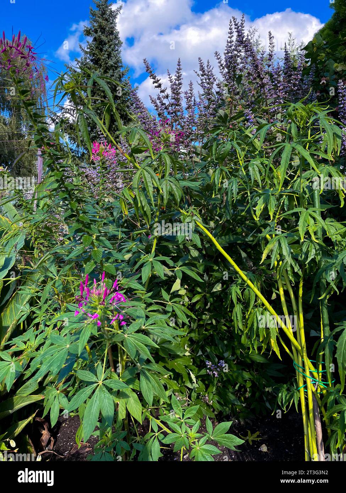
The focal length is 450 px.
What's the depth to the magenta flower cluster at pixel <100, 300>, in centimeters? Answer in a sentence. From the viewpoint of this photo, the magenta flower cluster at pixel <100, 300> is 115.7cm away.
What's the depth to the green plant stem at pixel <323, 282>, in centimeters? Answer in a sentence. From the viewpoint of this photo, the green plant stem at pixel <323, 282> is 139.7cm away.
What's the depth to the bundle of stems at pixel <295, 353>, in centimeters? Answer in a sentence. From the viewpoint of this photo, the bundle of stems at pixel <295, 353> is 153.6cm away.
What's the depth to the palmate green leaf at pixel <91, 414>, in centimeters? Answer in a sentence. From the viewpoint of this photo, the palmate green leaf at pixel <91, 414> is 112.8cm away.
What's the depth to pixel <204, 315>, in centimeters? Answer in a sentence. From the viewpoint of this photo, pixel <204, 315> is 199.7cm away.
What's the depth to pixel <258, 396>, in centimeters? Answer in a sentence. From the viewpoint of this photo, pixel <258, 396> is 200.7cm away.
